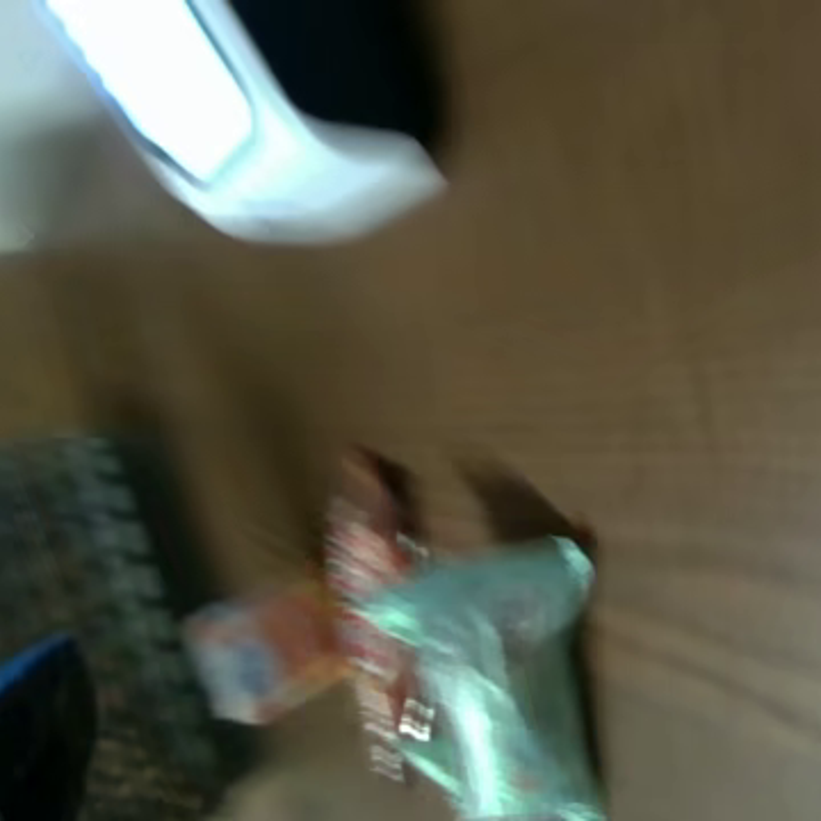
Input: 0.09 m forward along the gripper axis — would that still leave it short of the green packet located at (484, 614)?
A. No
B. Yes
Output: B.
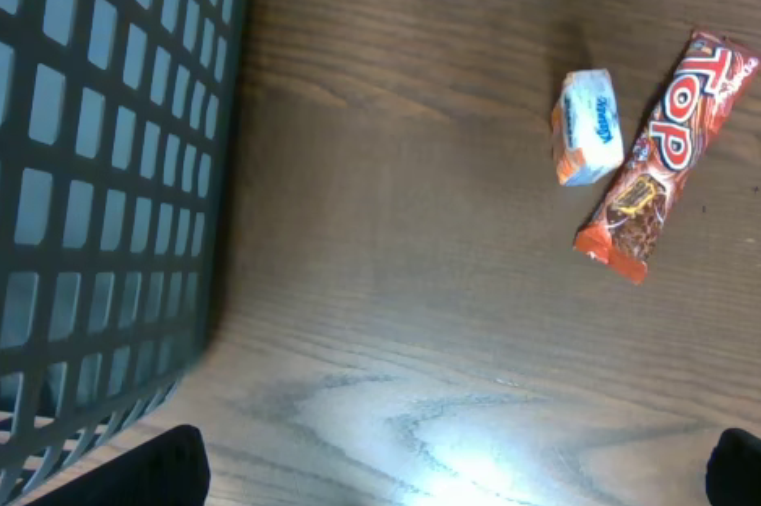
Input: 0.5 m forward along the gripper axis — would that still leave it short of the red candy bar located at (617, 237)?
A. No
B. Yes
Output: A.
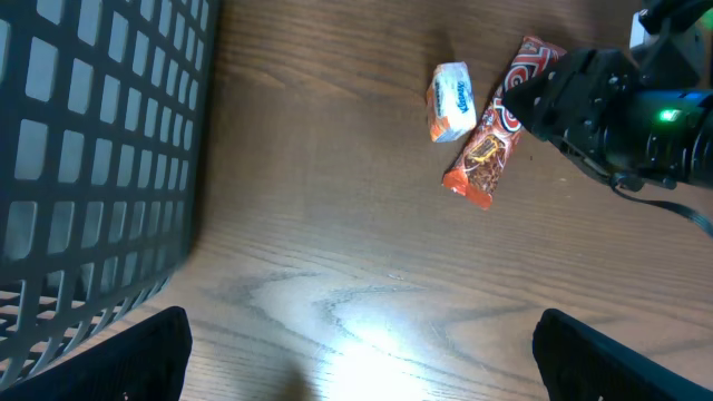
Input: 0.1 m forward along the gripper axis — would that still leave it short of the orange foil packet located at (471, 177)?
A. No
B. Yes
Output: B.
